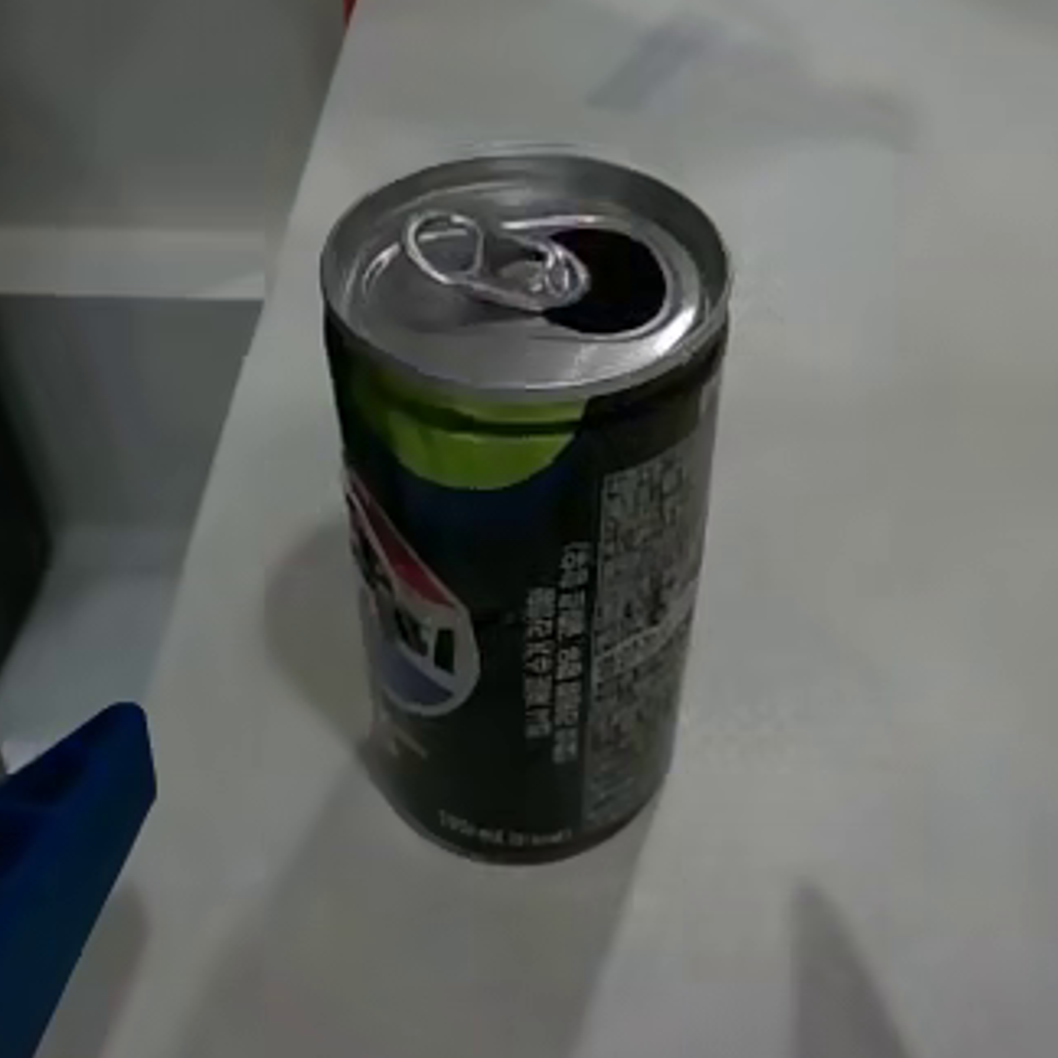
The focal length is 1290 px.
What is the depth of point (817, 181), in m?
0.381
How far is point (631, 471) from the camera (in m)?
0.154
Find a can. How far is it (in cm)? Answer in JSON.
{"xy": [530, 396], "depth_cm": 14.4}
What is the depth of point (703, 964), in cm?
19.6
